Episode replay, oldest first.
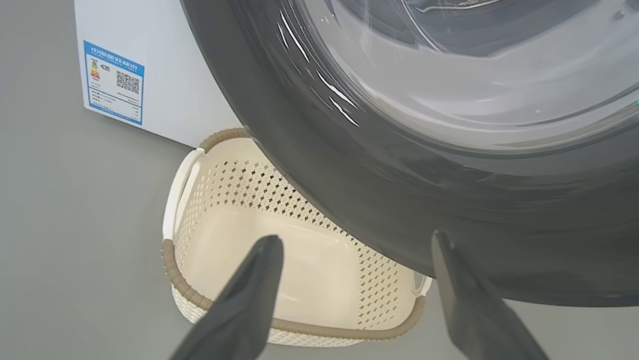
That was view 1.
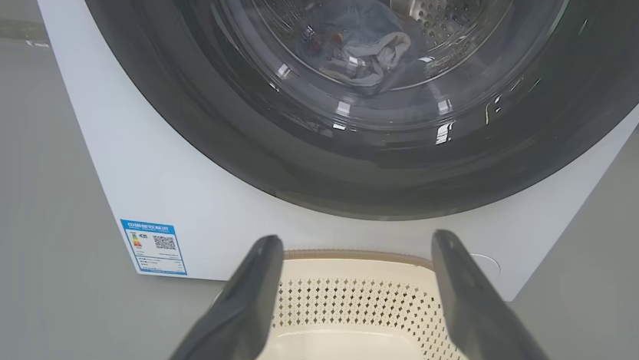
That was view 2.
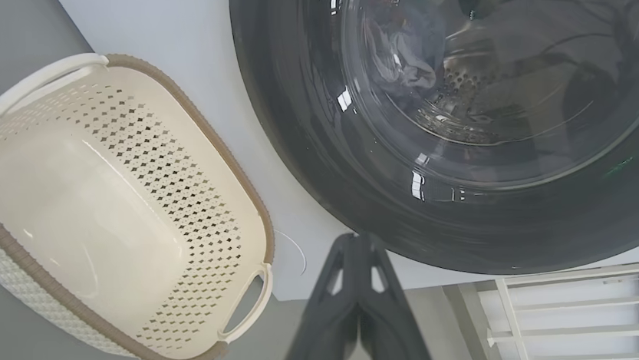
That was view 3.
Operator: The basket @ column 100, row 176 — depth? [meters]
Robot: 0.492 metres
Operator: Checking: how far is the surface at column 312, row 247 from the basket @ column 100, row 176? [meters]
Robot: 0.284 metres
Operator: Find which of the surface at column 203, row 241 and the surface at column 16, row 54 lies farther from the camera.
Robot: the surface at column 203, row 241
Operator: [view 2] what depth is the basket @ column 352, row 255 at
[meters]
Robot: 0.487 metres
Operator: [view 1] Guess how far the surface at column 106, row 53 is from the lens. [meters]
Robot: 0.452 metres
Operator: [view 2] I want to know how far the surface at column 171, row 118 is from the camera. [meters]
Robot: 0.365 metres
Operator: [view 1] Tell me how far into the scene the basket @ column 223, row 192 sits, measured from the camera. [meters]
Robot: 0.528 metres
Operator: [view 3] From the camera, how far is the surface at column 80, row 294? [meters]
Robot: 0.441 metres
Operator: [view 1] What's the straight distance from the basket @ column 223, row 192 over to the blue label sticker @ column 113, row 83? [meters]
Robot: 0.187 metres
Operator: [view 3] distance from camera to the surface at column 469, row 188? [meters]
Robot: 0.397 metres
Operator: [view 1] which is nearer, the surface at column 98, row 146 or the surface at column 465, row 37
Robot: the surface at column 465, row 37
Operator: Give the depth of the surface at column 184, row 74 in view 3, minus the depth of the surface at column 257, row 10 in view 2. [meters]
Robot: 0.112 metres
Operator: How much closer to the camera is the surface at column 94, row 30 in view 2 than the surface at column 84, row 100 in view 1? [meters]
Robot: 0.164 metres
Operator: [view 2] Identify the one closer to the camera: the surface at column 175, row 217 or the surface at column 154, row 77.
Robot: the surface at column 154, row 77
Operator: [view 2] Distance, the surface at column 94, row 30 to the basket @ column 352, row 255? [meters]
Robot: 0.362 metres
